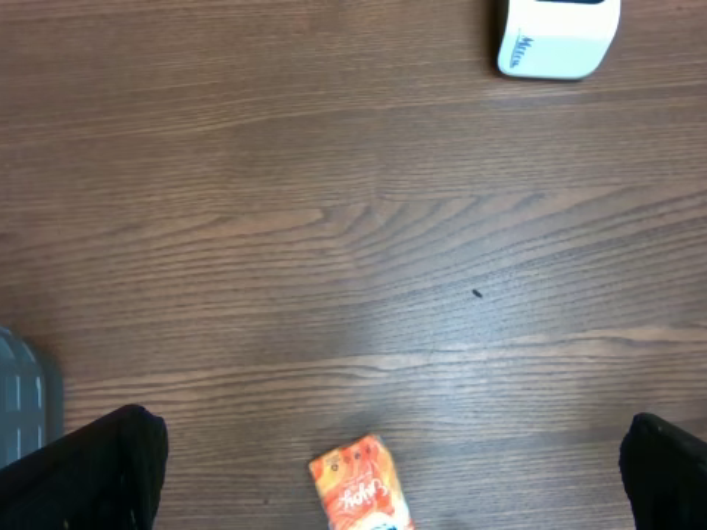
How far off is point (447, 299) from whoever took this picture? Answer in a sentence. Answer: Relative to the camera, point (447, 299) sits at a depth of 37.6 centimeters.
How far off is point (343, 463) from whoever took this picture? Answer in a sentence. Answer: Relative to the camera, point (343, 463) sits at a depth of 32.5 centimeters.
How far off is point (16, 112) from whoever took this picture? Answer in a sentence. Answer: Relative to the camera, point (16, 112) sits at a depth of 43.4 centimeters.
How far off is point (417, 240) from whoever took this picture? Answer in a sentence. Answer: Relative to the camera, point (417, 240) sits at a depth of 38.9 centimeters.
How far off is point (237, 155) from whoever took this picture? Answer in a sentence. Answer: Relative to the camera, point (237, 155) sits at a depth of 41.5 centimeters.
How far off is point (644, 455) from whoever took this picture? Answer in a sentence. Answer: Relative to the camera, point (644, 455) sits at a depth of 8.5 centimeters.
